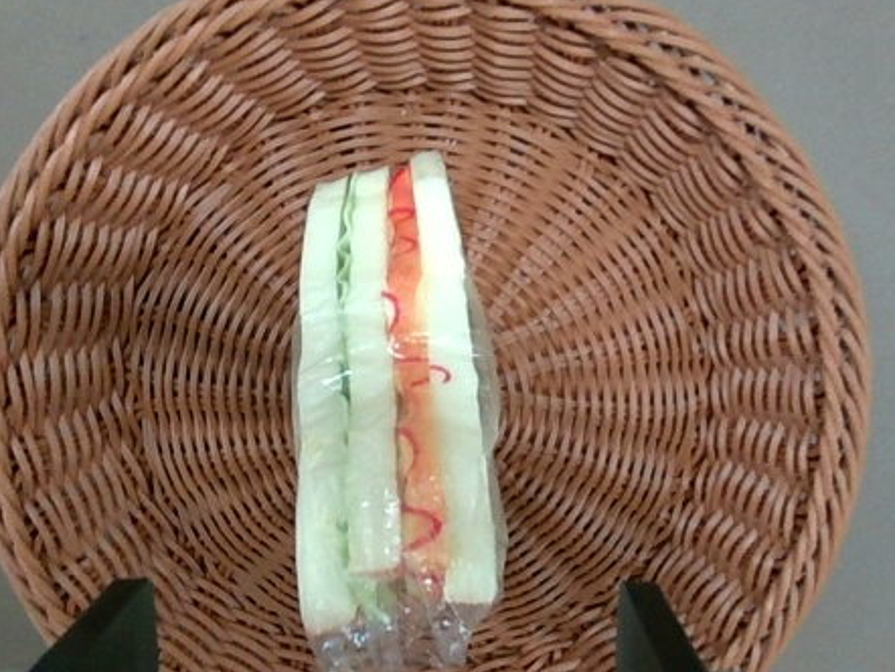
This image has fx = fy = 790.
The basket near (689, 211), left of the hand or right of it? Should be right.
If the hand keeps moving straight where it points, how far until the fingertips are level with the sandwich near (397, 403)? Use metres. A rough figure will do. Approx. 0.05 m.
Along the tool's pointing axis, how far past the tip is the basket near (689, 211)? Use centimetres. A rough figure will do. It's 12 cm.
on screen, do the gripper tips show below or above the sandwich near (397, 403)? The gripper tips appear below the sandwich near (397, 403) in the image.
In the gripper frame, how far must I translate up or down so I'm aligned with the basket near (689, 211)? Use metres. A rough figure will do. You'd move 0.08 m up.
